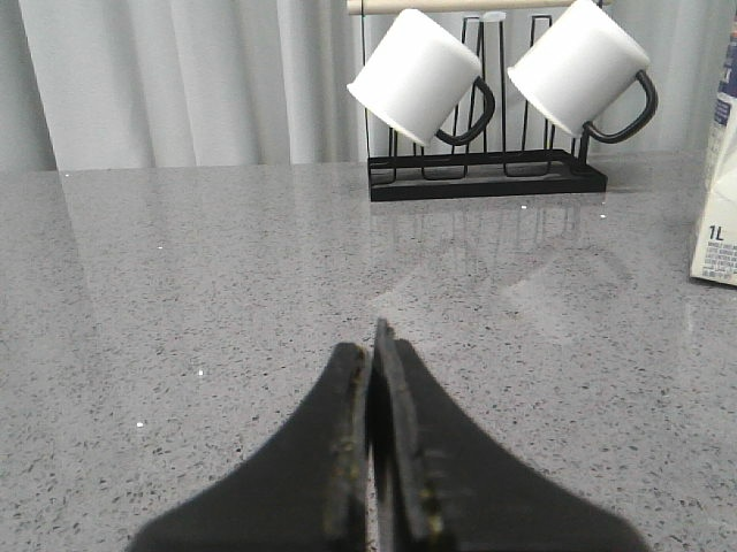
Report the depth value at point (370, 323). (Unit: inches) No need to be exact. 13 inches.
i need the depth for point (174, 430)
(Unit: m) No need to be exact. 0.25 meters.
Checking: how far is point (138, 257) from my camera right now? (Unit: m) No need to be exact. 0.44 meters.
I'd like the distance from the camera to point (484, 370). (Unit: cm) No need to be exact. 28 centimeters.
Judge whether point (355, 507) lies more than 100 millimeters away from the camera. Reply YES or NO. NO.
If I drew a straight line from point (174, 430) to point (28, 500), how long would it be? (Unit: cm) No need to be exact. 6 centimeters.
